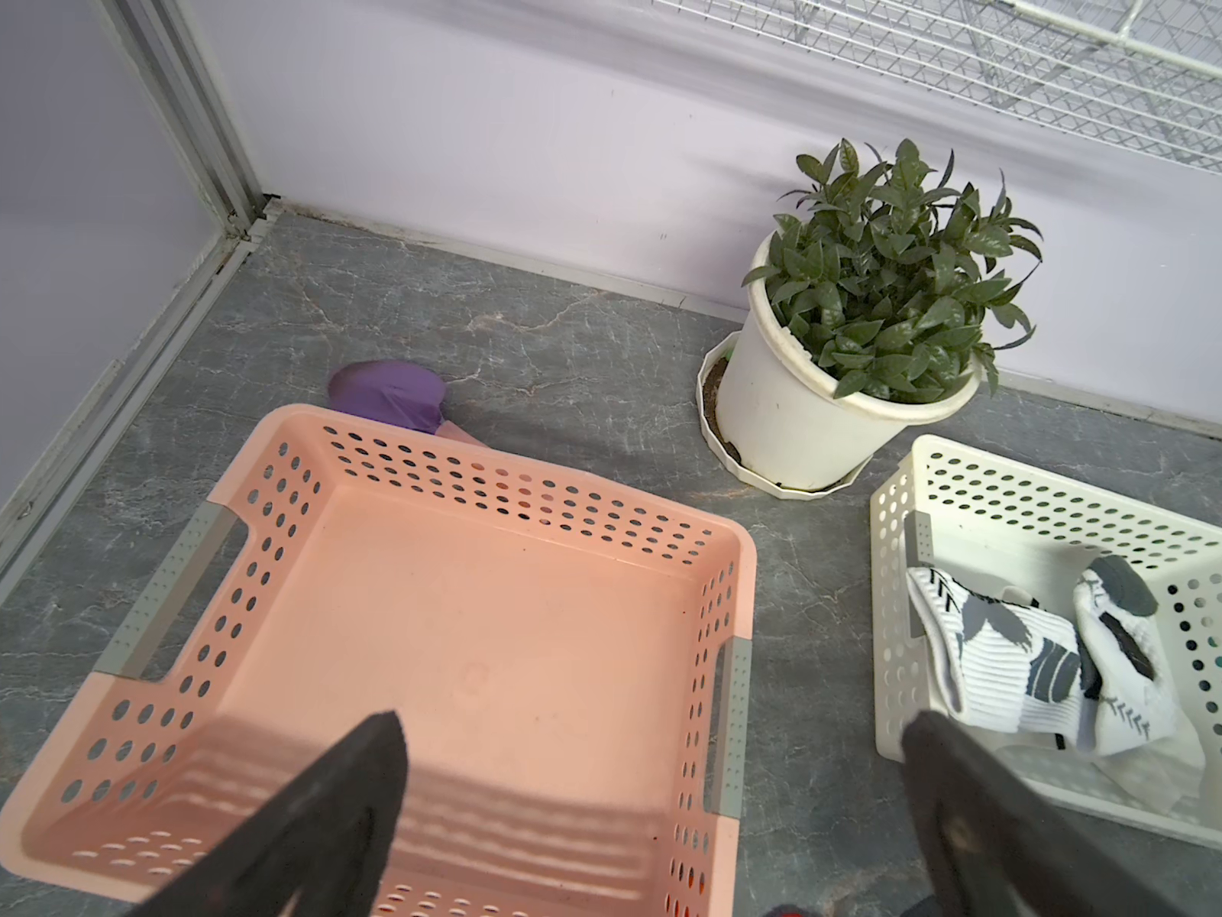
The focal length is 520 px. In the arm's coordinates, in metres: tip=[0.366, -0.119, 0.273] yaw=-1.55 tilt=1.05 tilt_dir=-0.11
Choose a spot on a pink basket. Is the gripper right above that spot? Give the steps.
Pink basket: at (466, 587)
Spot straight below the gripper: (551, 782)
Gap right in the picture ≈ -0.067 m
Gap up in the picture ≈ 0.106 m
Picture right, in the arm's axes = (cos(yaw), sin(yaw)) = (cos(-1.55), sin(-1.55)) = (0.021, -1.000)
Picture up, in the arm's axes = (-sin(yaw), cos(yaw)) = (1.000, 0.021)
Move = gap right × picture right + gap up × picture up = -0.067 × (0.021, -1.000) + 0.106 × (1.000, 0.021) = (0.105, 0.069) m
New position = tip + move = (0.366, -0.119) + (0.105, 0.069) = (0.471, -0.050) m
Length of the move = √(0.105² + 0.069²) = 0.126 m
Lined up (within 0.02 m)? 0.126 ≥ 0.02, so no
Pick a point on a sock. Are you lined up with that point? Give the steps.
Sock: at (1006, 651)
Spot straight below the gripper: (551, 782)
Gap right in the picture ≈ 0.286 m
Gap up in the picture ≈ 0.067 m
Picture right, in the arm's axes = (cos(yaw), sin(yaw)) = (cos(-1.55), sin(-1.55)) = (0.021, -1.000)
Picture up, in the arm's axes = (-sin(yaw), cos(yaw)) = (1.000, 0.021)
Move = gap right × picture right + gap up × picture up = 0.286 × (0.021, -1.000) + 0.067 × (1.000, 0.021) = (0.073, -0.285) m
New position = tip + move = (0.366, -0.119) + (0.073, -0.285) = (0.439, -0.404) m
Length of the move = √(0.073² + (-0.285)²) = 0.294 m
Lined up (within 0.02 m)? 0.294 ≥ 0.02, so no
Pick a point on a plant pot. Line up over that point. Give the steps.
Plant pot: at (802, 434)
Spot straight below the gripper: (551, 782)
Gap right in the picture ≈ 0.153 m
Gap up in the picture ≈ 0.196 m
Picture right, in the arm's axes = (cos(yaw), sin(yaw)) = (cos(-1.55), sin(-1.55)) = (0.021, -1.000)
Picture up, in the arm's axes = (-sin(yaw), cos(yaw)) = (1.000, 0.021)
Move = gap right × picture right + gap up × picture up = 0.153 × (0.021, -1.000) + 0.196 × (1.000, 0.021) = (0.199, -0.149) m
New position = tip + move = (0.366, -0.119) + (0.199, -0.149) = (0.565, -0.268) m
Length of the move = √(0.199² + (-0.149)²) = 0.249 m
Lined up before moving (within 0.02 m)? 0.249 ≥ 0.02, so no
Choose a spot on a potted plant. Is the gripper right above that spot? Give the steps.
Potted plant: at (858, 358)
Spot straight below the gripper: (551, 782)
Gap right in the picture ≈ 0.155 m
Gap up in the picture ≈ 0.201 m
Picture right, in the arm's axes = (cos(yaw), sin(yaw)) = (cos(-1.55), sin(-1.55)) = (0.021, -1.000)
Picture up, in the arm's axes = (-sin(yaw), cos(yaw)) = (1.000, 0.021)
Move = gap right × picture right + gap up × picture up = 0.155 × (0.021, -1.000) + 0.201 × (1.000, 0.021) = (0.204, -0.151) m
New position = tip + move = (0.366, -0.119) + (0.204, -0.151) = (0.570, -0.270) m
Length of the move = √(0.204² + (-0.151)²) = 0.254 m
Lined up (within 0.02 m)? 0.254 ≥ 0.02, so no
